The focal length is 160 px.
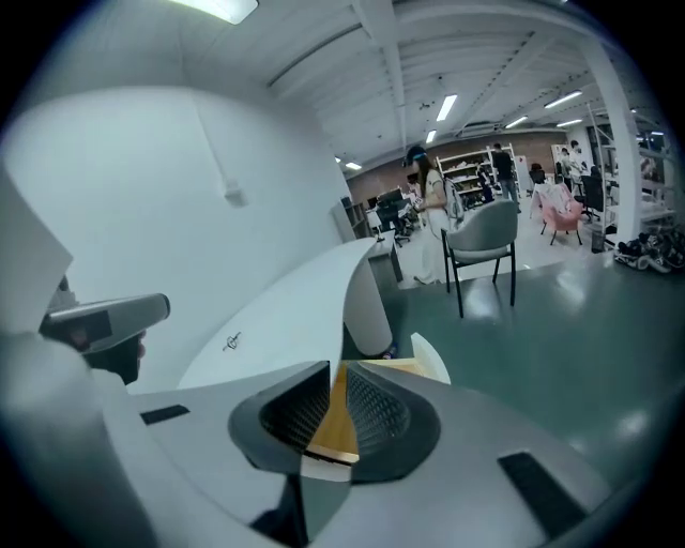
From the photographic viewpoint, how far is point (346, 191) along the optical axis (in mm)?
2092

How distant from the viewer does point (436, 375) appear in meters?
0.23

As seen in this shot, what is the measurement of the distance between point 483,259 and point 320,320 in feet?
3.46

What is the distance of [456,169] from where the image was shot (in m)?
3.38

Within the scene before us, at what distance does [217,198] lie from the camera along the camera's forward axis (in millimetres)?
646

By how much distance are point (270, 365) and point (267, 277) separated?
648mm

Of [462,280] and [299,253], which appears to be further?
[462,280]

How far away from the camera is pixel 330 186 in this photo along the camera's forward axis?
5.574 feet

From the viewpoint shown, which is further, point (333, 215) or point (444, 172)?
point (444, 172)

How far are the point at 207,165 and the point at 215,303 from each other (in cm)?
70.1

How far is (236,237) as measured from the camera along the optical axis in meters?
0.73

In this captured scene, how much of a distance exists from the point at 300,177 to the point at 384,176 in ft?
13.42

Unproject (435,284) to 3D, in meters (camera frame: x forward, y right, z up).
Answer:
(1.507, 0.979, -0.027)

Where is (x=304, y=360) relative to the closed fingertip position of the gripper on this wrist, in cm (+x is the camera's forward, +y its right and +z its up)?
(17.8, -5.7, -9.5)

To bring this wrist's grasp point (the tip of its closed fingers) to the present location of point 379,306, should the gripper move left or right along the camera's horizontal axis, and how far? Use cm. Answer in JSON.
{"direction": "right", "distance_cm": 25.8}

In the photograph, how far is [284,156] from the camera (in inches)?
43.00

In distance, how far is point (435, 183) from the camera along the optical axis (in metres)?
1.27

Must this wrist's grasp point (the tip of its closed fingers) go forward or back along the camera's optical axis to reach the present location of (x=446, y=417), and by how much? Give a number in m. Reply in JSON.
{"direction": "back", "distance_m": 0.063}

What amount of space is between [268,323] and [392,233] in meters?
2.06

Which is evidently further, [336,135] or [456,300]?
[336,135]

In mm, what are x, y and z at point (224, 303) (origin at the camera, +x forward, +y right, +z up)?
(638, -513, -98)

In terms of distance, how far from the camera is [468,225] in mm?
712

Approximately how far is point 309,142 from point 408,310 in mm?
2025

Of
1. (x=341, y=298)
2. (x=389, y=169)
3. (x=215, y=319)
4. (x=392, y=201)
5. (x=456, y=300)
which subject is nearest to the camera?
(x=341, y=298)

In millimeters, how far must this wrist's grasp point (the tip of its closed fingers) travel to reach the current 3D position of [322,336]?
231

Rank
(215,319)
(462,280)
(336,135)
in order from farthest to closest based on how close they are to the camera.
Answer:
(336,135)
(462,280)
(215,319)

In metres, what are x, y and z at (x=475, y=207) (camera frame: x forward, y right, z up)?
(3.468, 3.792, 2.061)
